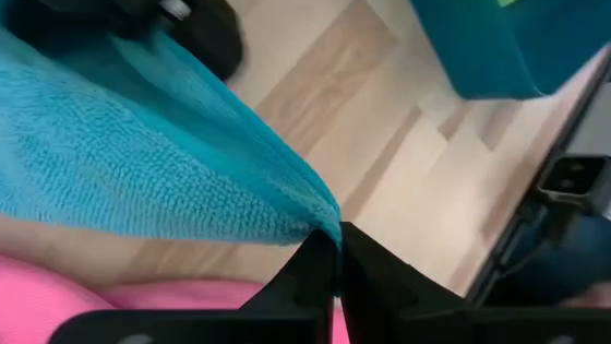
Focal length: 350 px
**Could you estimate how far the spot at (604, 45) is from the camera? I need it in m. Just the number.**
0.264

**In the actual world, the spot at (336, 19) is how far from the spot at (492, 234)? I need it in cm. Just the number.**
22.3

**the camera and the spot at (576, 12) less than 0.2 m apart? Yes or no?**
No

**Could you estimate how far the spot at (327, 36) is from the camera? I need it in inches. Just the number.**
9.7

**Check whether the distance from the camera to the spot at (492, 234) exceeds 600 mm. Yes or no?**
No

